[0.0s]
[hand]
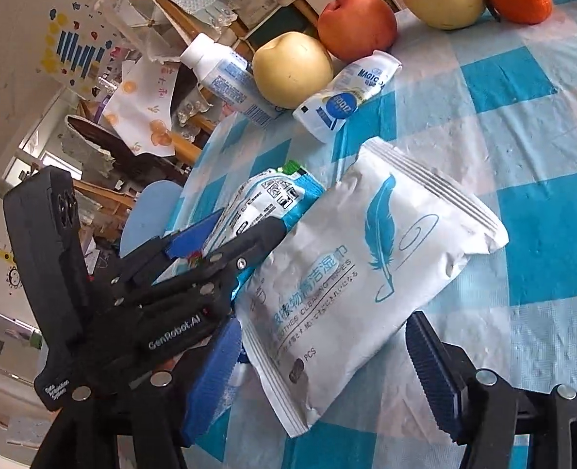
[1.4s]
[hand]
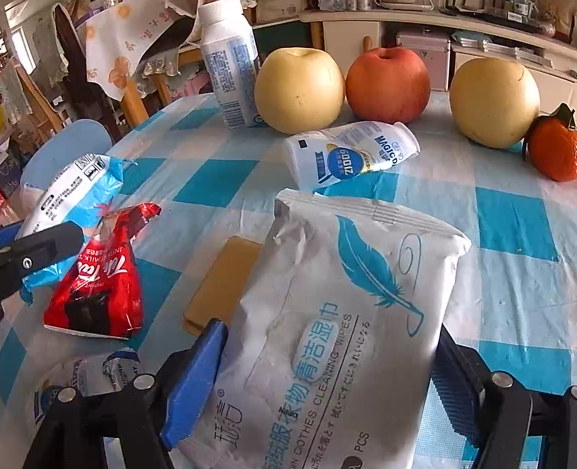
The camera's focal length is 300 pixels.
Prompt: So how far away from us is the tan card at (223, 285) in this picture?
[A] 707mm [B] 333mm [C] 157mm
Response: C

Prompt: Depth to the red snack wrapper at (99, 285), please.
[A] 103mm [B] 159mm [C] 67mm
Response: B

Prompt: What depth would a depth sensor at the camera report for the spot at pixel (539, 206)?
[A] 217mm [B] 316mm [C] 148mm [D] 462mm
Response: C

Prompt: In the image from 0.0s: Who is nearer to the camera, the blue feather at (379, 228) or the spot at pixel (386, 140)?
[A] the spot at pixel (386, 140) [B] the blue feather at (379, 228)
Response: B

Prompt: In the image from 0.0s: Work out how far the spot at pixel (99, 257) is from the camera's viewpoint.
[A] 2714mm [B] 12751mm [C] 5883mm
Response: A

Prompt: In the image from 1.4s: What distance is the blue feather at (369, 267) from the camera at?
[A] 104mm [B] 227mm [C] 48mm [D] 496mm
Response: A

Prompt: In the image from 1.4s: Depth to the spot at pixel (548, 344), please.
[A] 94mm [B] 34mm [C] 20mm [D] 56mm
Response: A

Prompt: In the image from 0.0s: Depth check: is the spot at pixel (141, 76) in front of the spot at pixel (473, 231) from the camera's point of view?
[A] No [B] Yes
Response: A

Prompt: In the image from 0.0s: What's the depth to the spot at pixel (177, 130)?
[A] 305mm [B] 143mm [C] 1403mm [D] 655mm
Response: C

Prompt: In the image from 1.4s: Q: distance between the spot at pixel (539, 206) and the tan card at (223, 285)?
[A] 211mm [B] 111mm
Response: A

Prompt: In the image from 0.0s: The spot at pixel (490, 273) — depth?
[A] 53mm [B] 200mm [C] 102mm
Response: C

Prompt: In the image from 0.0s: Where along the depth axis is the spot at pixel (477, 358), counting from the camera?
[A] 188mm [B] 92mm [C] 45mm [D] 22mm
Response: B

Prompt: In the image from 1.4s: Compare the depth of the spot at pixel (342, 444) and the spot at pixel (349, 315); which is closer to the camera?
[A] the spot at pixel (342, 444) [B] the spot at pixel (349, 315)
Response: A

